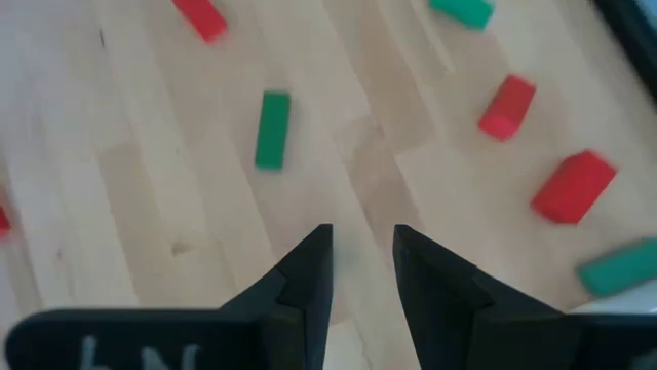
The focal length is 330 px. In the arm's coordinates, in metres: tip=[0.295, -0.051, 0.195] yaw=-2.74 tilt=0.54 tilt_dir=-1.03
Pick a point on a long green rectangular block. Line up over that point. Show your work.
Long green rectangular block: pixel (271, 130)
Where the gripper would land: (357, 240)
Offset right in the picture ≈ -0.081 m
Offset up in the picture ≈ 0.106 m
Picture right, in the arm's axes = (cos(yaw), sin(yaw)) = (cos(-2.74), sin(-2.74)) = (-0.920, -0.391)
Picture up, in the arm's axes = (-sin(yaw), cos(yaw)) = (0.391, -0.920)
Move = offset right × picture right + offset up × picture up = -0.081 × (-0.920, -0.391) + 0.106 × (0.391, -0.920) = (0.116, -0.066) m
New position = tip + move = (0.295, -0.051) + (0.116, -0.066) = (0.411, -0.117) m
Length of the move = √(0.116² + (-0.066)²) = 0.133 m
Lined up before moving (within 0.02 m)? 0.133 ≥ 0.02, so no
